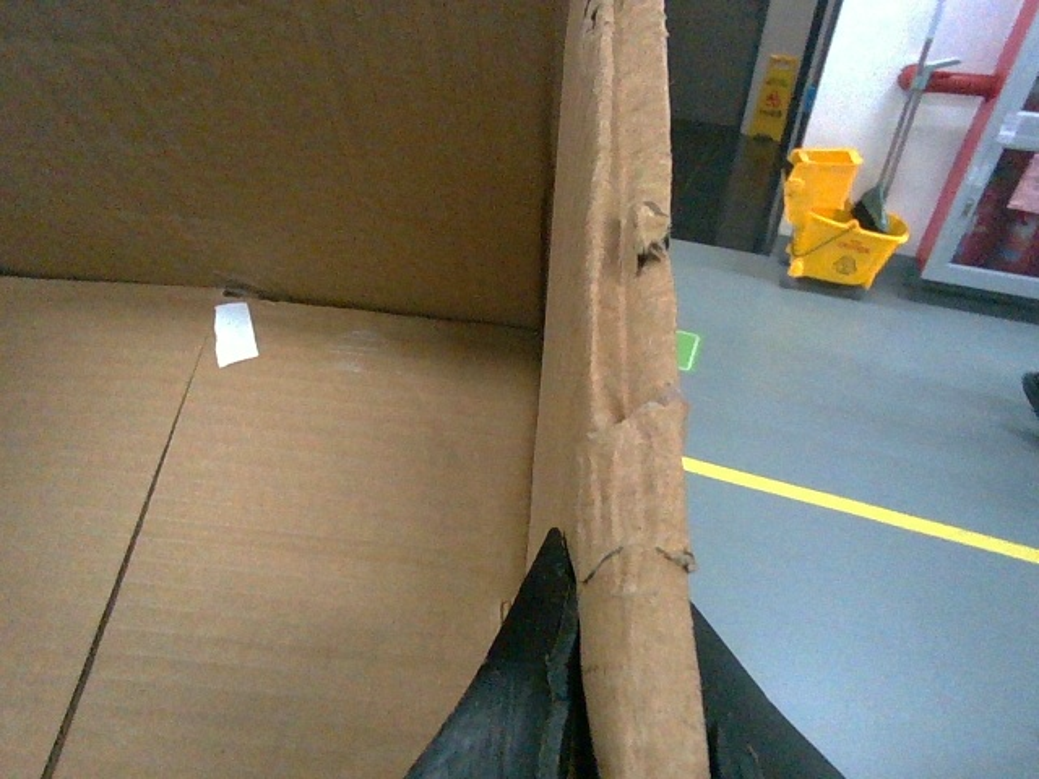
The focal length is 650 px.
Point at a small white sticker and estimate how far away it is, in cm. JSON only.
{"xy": [234, 333], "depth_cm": 28.7}
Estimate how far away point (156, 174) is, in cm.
22.6
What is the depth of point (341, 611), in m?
0.235
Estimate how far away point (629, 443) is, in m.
0.072
